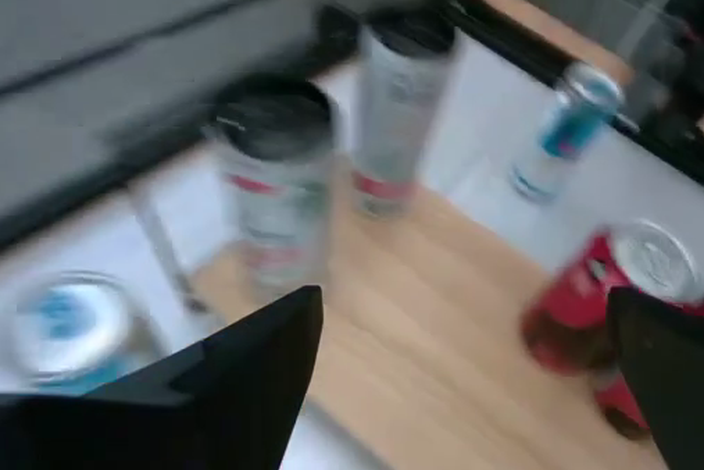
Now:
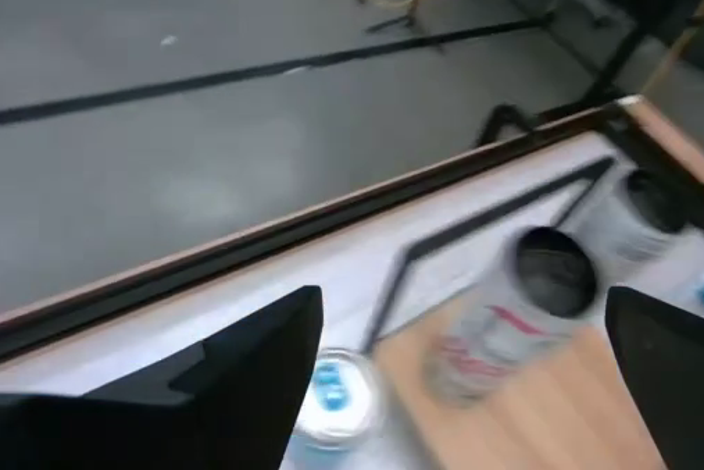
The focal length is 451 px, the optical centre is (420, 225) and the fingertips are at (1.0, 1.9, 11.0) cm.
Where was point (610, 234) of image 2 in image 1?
[380, 80]
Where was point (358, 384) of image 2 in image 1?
[101, 303]
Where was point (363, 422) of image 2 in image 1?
[109, 339]
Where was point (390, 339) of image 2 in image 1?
[205, 271]
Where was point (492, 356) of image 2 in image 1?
[273, 239]
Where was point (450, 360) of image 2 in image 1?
[249, 264]
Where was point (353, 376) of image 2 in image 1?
[94, 296]
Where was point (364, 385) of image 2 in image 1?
[107, 303]
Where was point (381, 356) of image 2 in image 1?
[198, 289]
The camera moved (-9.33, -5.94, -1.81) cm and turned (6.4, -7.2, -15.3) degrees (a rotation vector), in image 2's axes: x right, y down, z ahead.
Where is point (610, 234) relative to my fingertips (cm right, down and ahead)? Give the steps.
Match in image 1: (380, 80)
Lens distortion: small
Without the rotation = (380, 80) rotated by (-6.4, 7.2, 15.3) degrees = (469, 135)
Shift in x = 469 - 610 = -141 px
Pixels from centre = 469 - 420 = 49 px
Depth = (focal length * move right - pixels from centre * move ahead) / shift = (451 * (-9.33) - 49 * (-1.81)) / (-141) = (-4207.83 - (-88.69)) / (-141) = -4119.14 / (-141) = 29.2 cm
Right of the camera = (x - centre x) * depth / focal length = (610 - 420) * 29.2 / 451 = 12.3 cm
Down from the camera = (y - centre y) * depth / focal length = (234 - 225) * 29.2 / 451 = 0.6 cm
From the fingertips = (right, down, depth) - fingertips = (12.3, 0.6, 29.2) - (1.0, 1.9, 11.0) = (11.3, -1.3, 18.2) cm
Would closing now pinch that exact spot? no
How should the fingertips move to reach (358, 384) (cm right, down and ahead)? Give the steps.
Match in image 1: (101, 303)
Lens distortion: small
Without the rotation = (101, 303) rotated by (-6.4, 7.2, 15.3) degrees = (160, 272)
Shift in x = 160 - 358 = -198 px
Pixels from centre = 160 - 420 = -260 px
Depth = (focal length * move right - pixels from centre * move ahead) / shift = (451 * (-9.33) - (-260) * (-1.81)) / (-198) = (-4207.83 - 470.6) / (-198) = -4678.43 / (-198) = 23.6 cm
Right of the camera = (x - centre x) * depth / focal length = (358 - 420) * 23.6 / 451 = -3.2 cm
Down from the camera = (y - centre y) * depth / focal length = (384 - 225) * 23.6 / 451 = 8.3 cm
From the fingertips = (right, down, depth) - fingertips = (-3.2, 8.3, 23.6) - (1.0, 1.9, 11.0) = (-4.2, 6.4, 12.6) cm
Would closing now pinch that exact spot? no
